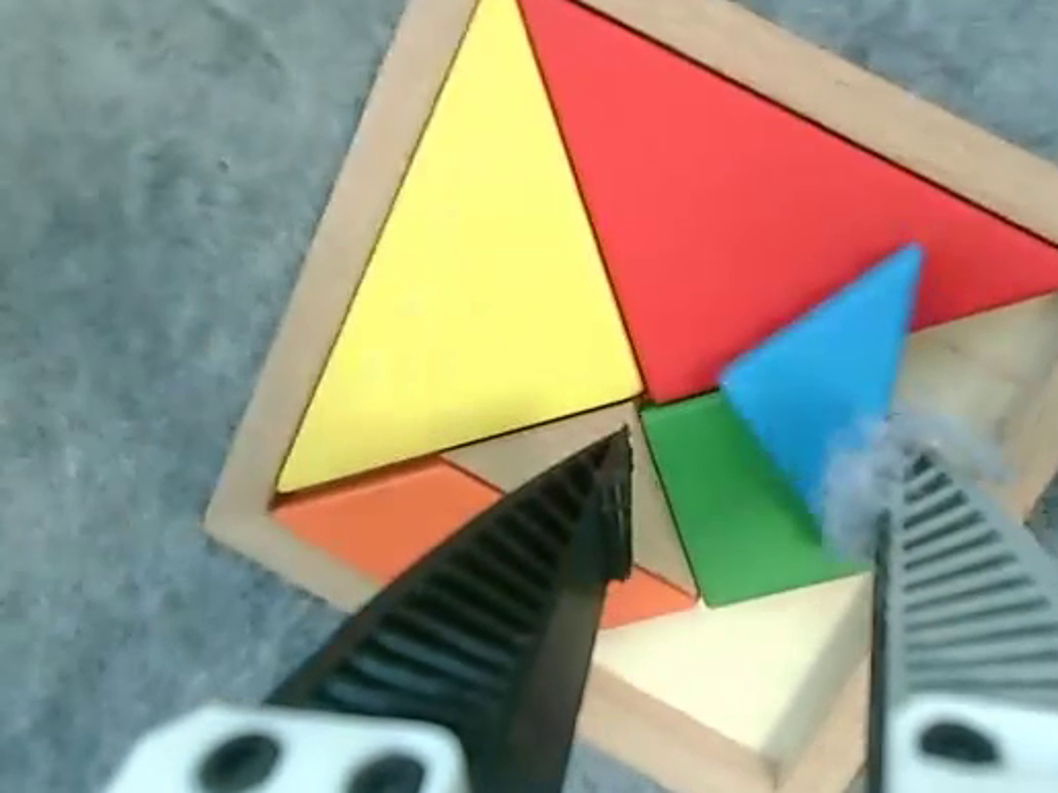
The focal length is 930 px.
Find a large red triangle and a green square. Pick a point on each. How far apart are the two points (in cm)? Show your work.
Large red triangle: at (763, 216), depth ≈ 14.0 cm
Green square: at (732, 514), depth ≈ 15.1 cm
Gap in the image plane ≈ 4.7 cm
Depth gap = 15.1 - 14.0 = 1.1 cm
Distance = √(gap in the image plane² + depth gap²) = √(4.7² + 1.1²) = 4.8 cm
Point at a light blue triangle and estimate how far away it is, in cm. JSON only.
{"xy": [833, 368], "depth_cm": 13.4}
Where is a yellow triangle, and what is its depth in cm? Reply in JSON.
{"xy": [473, 276], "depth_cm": 15.0}
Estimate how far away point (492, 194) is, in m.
0.147
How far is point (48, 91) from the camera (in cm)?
16.6
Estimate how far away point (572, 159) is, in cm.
14.4
